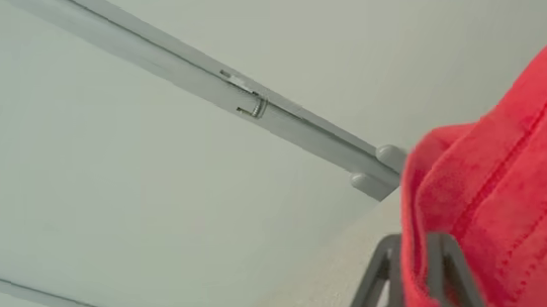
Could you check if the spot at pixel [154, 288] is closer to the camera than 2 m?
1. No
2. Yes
2
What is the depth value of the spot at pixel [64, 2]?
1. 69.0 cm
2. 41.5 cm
1
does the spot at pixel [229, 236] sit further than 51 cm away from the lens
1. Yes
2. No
1
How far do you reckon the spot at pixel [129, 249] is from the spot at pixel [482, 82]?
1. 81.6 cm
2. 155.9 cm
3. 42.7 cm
1
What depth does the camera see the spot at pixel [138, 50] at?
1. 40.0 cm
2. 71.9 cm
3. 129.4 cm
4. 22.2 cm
2
